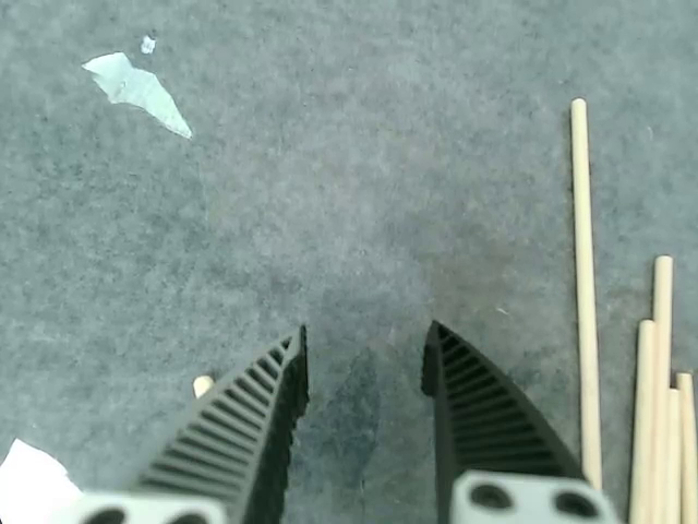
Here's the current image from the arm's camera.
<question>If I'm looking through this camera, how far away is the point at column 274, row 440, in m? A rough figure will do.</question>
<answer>0.10 metres</answer>
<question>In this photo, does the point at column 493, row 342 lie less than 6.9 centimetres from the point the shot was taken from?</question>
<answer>no</answer>
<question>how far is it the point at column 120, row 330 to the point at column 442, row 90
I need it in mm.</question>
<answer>144 millimetres</answer>
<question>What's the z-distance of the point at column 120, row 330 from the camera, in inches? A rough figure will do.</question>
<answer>6 inches</answer>
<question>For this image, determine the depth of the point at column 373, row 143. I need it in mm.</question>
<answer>182 millimetres</answer>
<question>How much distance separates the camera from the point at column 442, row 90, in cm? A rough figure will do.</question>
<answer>19 centimetres</answer>
